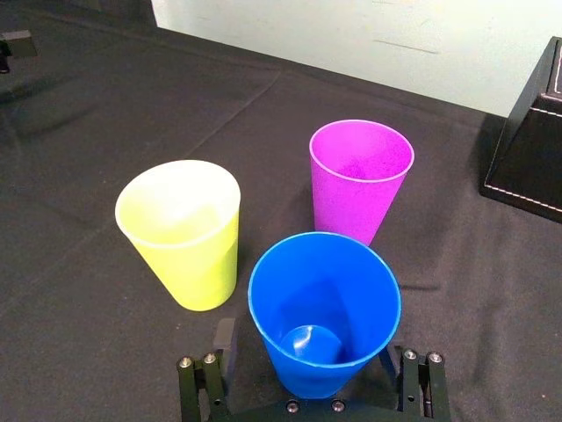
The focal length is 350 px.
Report the depth value at the point at column 412, row 183. Reply in plain English.
0.315 metres from the camera.
Need depth of the point at column 276, row 109 from the camera. Reply in plain English.
Around 0.396 metres.
Which one's nearer, the point at column 498, row 20 or the point at column 304, row 244? Reply in plain English.
The point at column 304, row 244 is closest.
